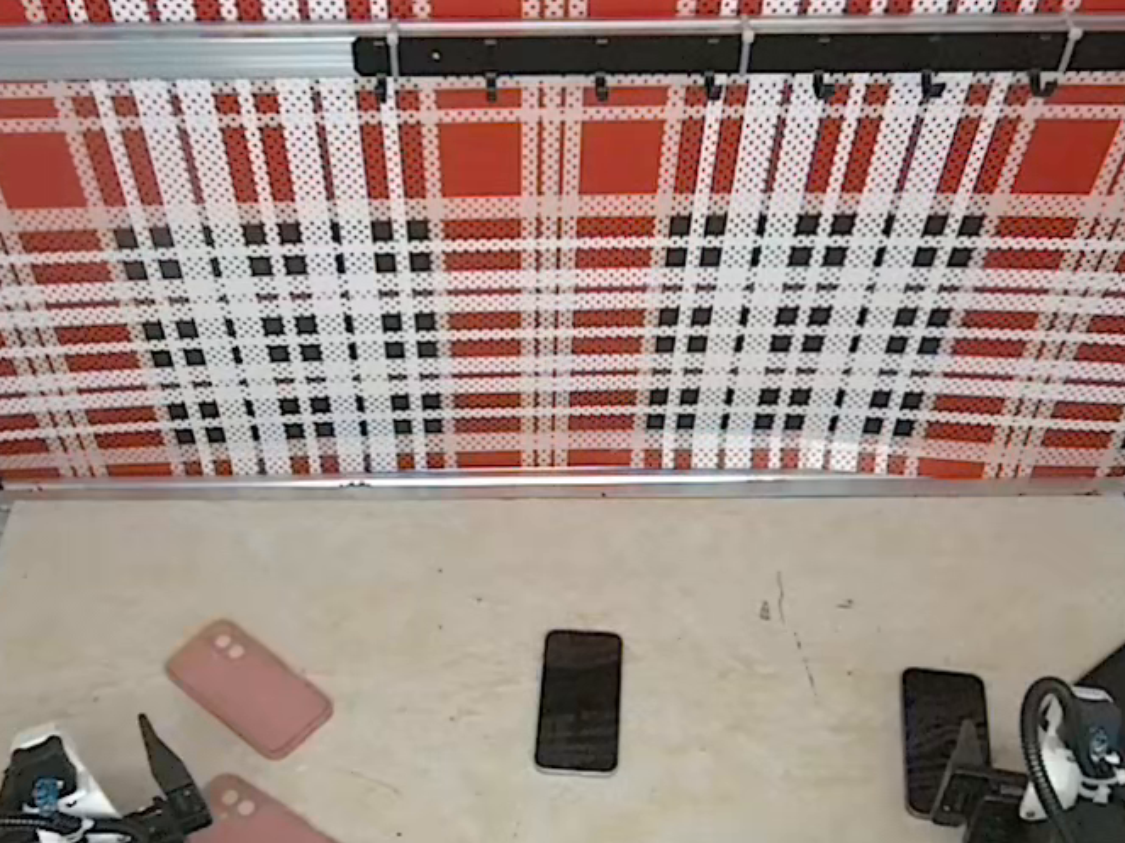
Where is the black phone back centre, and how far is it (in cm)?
(579, 684), 107.7 cm
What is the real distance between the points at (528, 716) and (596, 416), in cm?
35.2
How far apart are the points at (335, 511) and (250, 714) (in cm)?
24.8
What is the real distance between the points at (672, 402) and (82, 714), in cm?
62.8
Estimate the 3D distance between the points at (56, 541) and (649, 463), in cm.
59.2
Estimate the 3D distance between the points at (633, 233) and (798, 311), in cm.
17.9
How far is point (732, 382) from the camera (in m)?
1.212
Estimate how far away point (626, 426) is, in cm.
125.8
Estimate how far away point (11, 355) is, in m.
1.156
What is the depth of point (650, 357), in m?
1.186
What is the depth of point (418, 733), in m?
1.060
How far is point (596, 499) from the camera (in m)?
1.246
